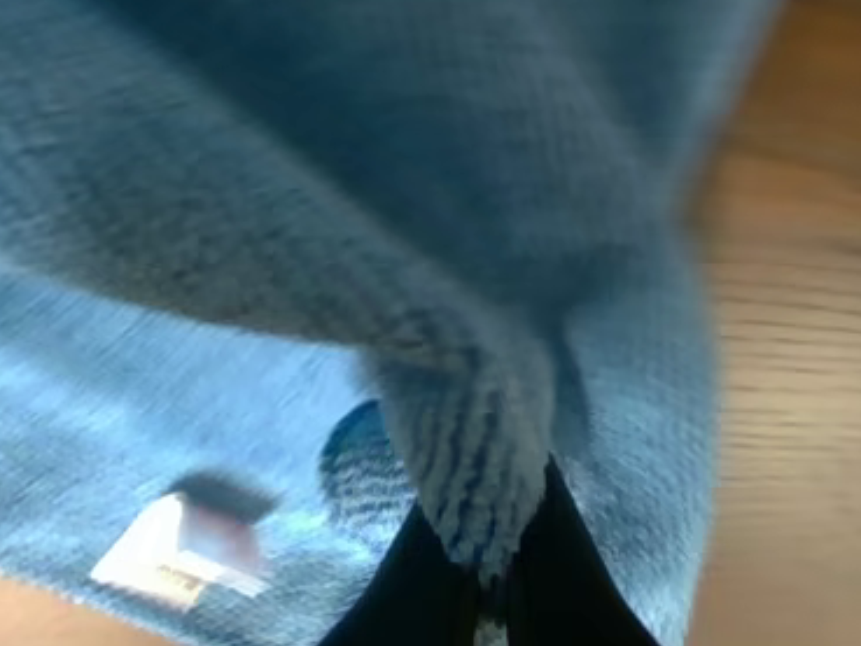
Question: What distance is there between the small white tag at x=187, y=546 and the cloth at x=241, y=92, in inches? A rough figure will do.
Answer: 4

Question: Would a 2 inches slot accommodate the small white tag widthwise?
Answer: yes

Question: How far is the small white tag from me, looking through this camera, in inches? A rough figure will do.
Answer: 6

